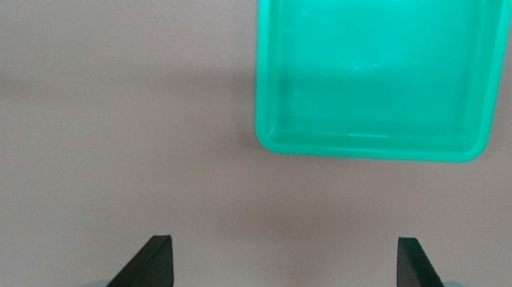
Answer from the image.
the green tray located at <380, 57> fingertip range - 16.1 inches.
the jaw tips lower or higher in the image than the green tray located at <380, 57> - Lower.
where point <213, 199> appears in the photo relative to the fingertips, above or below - Above.
